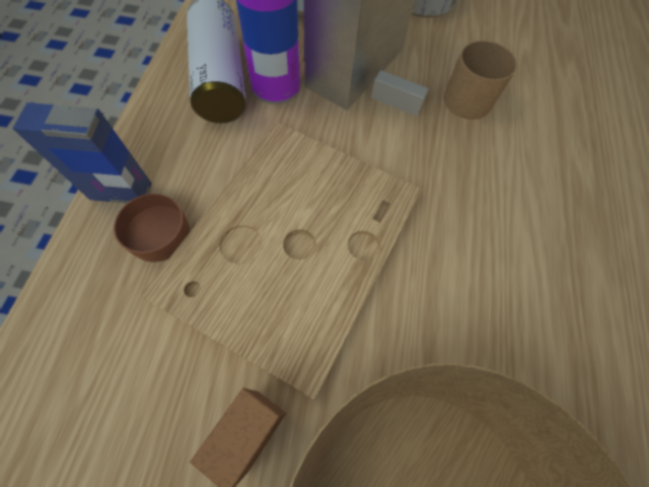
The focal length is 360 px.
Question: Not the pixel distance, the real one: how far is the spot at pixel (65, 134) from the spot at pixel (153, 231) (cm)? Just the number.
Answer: 10

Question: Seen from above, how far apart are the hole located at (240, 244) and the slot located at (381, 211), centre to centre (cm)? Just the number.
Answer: 13

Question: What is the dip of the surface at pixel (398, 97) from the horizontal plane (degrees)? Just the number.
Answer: 90

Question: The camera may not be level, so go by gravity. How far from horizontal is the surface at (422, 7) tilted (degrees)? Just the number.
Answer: 90

